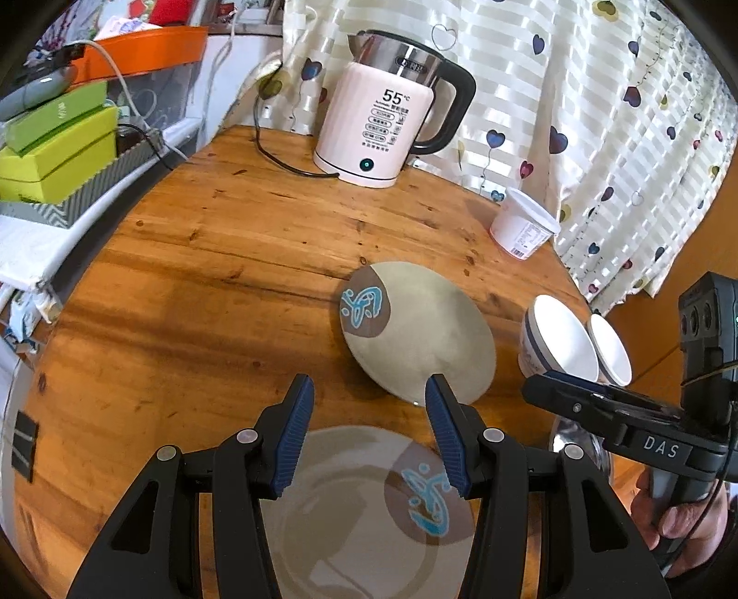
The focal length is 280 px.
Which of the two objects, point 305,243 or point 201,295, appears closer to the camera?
point 201,295

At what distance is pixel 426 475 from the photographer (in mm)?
153

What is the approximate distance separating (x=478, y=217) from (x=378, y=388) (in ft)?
1.376

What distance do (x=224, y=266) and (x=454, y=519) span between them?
26.3cm

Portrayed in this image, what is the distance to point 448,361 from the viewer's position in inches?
9.28

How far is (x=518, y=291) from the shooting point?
0.369 m

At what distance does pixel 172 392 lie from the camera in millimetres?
149

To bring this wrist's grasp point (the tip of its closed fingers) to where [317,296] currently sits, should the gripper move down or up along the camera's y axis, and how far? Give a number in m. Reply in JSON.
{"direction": "up", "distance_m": 0.045}

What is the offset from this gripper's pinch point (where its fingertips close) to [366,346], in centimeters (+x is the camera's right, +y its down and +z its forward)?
(0.0, -0.7, 7.5)

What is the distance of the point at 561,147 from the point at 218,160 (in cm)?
66.0

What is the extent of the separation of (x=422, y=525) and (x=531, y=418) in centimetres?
16.5

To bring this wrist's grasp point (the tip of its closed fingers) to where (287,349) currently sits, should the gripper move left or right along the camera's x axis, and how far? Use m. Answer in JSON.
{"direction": "left", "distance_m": 0.058}

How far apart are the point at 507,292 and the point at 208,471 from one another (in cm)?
38.4

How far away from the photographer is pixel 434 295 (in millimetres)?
275

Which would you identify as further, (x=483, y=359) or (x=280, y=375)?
(x=483, y=359)

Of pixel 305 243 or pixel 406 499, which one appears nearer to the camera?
pixel 406 499

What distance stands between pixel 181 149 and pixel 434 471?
0.609 metres

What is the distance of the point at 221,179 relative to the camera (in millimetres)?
301

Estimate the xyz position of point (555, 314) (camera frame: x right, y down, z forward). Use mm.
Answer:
(211, 7, 266)

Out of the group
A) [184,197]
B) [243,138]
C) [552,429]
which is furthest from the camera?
[243,138]

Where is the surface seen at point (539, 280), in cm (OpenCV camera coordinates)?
(30.0, -4.9, 42.7)

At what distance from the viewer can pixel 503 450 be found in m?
0.067

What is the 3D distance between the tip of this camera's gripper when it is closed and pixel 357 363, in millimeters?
83

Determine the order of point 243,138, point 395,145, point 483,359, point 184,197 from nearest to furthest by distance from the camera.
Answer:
point 483,359 < point 184,197 < point 395,145 < point 243,138

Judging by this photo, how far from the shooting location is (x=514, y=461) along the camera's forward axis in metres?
0.062

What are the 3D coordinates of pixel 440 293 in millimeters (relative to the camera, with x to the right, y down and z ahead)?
(73, -15, 278)

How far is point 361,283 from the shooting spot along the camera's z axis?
0.795 ft
